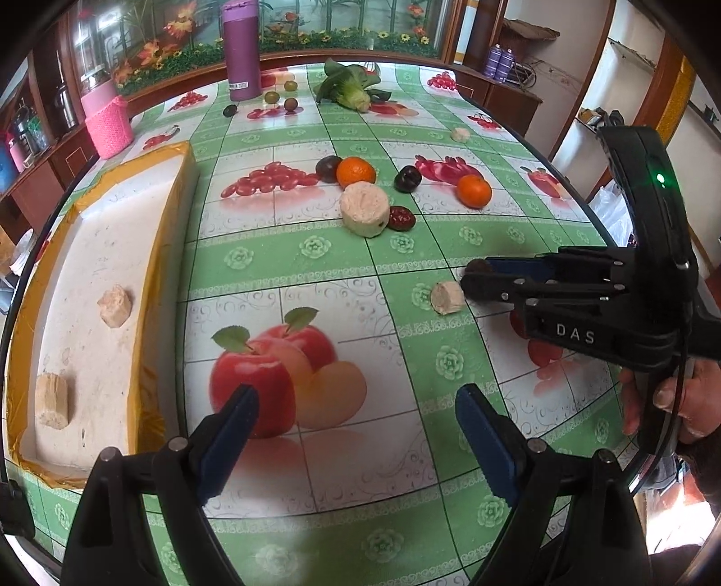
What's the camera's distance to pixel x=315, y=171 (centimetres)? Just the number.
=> 24.5
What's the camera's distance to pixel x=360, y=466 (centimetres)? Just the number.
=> 12.9
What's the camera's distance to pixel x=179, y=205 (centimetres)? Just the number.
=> 16.1
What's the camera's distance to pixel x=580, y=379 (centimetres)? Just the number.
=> 16.2
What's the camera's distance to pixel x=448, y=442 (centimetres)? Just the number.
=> 13.8
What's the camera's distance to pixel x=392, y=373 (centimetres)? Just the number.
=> 15.6
